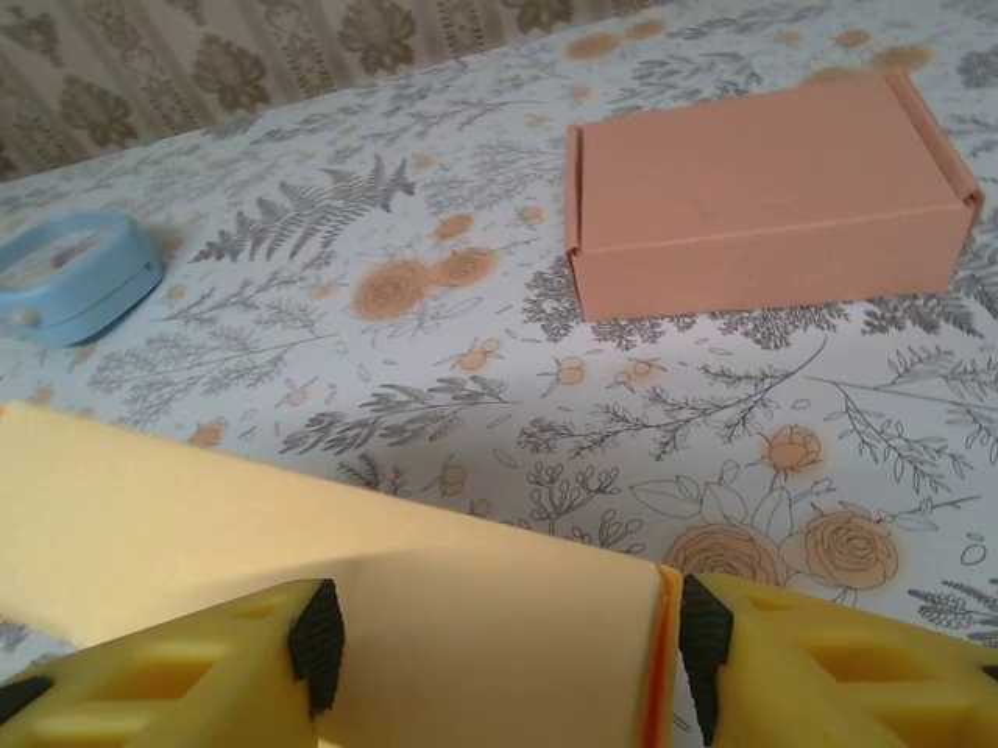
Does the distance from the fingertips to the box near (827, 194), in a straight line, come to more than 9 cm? yes
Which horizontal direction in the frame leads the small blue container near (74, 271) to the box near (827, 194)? right
